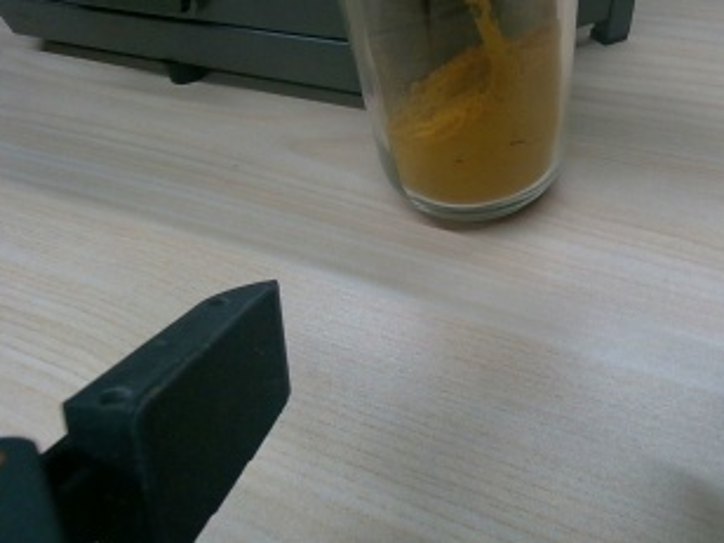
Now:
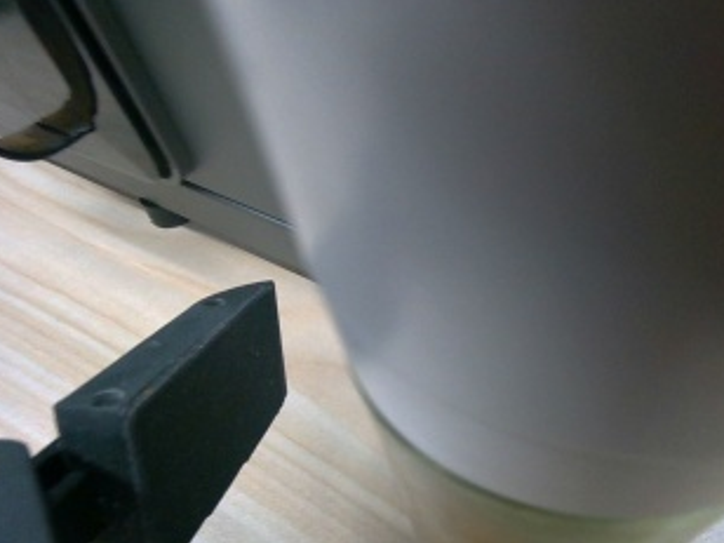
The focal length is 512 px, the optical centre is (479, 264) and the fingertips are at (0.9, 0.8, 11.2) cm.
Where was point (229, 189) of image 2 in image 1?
[247, 15]
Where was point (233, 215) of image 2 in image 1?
[255, 45]
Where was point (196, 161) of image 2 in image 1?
out of view
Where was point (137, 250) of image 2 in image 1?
[166, 98]
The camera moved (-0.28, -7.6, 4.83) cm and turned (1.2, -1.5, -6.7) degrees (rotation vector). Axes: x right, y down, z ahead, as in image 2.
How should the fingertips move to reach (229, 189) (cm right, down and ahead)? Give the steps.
In image 1: (247, 15)
Lens distortion: small
Corrected for the turn = (247, 15) rotated by (-1.2, 1.5, 6.7) degrees = (294, 7)
Disparity in y = 7 - 189 = -182 px
Pixels from centre = 7 - 264 = -257 px
Depth = (focal length * move down - pixels from centre * move ahead) / disparity = (512 * (-7.6) - (-257) * 4.83) / (-182) = (-3891.2 - (-1241.31)) / (-182) = -2649.89 / (-182) = 14.6 cm
Right of the camera = (x - centre x) * depth / focal length = (229 - 479) * 14.6 / 512 = -7.1 cm
Down from the camera = (y - centre y) * depth / focal length = (189 - 264) * 14.6 / 512 = -2.1 cm
Offset = (right, down, depth) - fingertips = (-7.1, -2.1, 14.6) - (0.9, 0.8, 11.2) = (-8.0, -2.9, 3.4) cm
Between the fingers? no
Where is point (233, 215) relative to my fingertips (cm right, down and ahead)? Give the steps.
In image 1: (255, 45)
Lens distortion: small
Corrected for the turn = (255, 45) rotated by (-1.2, 1.5, 6.7) degrees = (299, 36)
Disparity in y = 36 - 215 = -179 px
Pixels from centre = 36 - 264 = -228 px
Depth = (focal length * move down - pixels from centre * move ahead) / disparity = (512 * (-7.6) - (-228) * 4.83) / (-179) = (-3891.2 - (-1101.24)) / (-179) = -2789.96 / (-179) = 15.6 cm
Right of the camera = (x - centre x) * depth / focal length = (233 - 479) * 15.6 / 512 = -7.5 cm
Down from the camera = (y - centre y) * depth / focal length = (215 - 264) * 15.6 / 512 = -1.5 cm
Offset = (right, down, depth) - fingertips = (-7.5, -1.5, 15.6) - (0.9, 0.8, 11.2) = (-8.4, -2.3, 4.4) cm
Between the fingers? no
